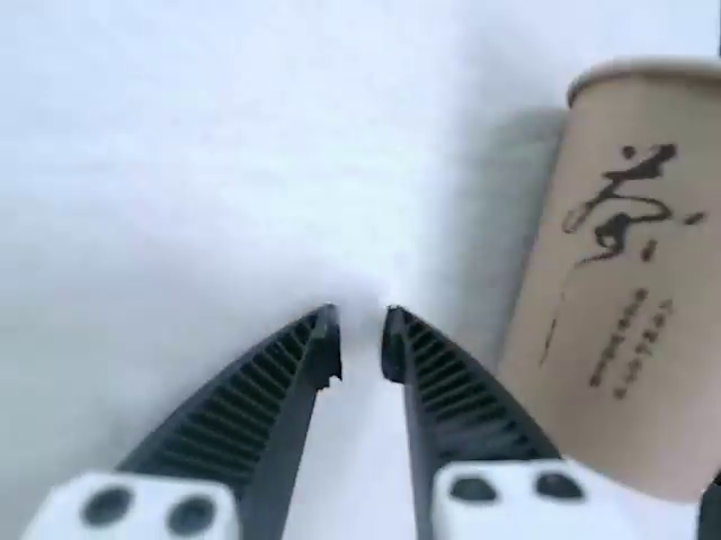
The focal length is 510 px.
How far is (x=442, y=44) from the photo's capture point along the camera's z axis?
5.90 inches

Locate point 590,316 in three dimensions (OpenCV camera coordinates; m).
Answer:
(0.061, 0.014, 0.132)

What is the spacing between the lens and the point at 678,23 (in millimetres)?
195

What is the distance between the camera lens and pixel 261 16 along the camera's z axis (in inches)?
4.92

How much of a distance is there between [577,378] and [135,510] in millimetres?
107

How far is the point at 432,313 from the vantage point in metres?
0.16

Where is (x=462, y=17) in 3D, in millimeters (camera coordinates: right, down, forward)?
(32, -73, 152)

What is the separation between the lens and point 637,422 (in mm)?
125

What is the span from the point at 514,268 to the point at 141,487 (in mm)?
136

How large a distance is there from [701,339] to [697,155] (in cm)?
4.1

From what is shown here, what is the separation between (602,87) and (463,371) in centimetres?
8.8

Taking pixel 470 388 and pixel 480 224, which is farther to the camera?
pixel 480 224

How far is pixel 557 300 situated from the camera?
141 millimetres

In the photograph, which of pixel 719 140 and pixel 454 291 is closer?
pixel 719 140

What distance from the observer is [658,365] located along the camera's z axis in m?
0.12

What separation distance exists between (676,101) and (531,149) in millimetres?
54

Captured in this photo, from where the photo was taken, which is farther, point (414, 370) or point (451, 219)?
point (451, 219)

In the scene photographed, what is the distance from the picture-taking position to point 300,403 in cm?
11.1

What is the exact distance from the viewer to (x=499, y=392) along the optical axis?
0.10 m

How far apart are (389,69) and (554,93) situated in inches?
2.55

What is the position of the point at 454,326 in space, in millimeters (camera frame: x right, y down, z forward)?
(33, 21, 169)
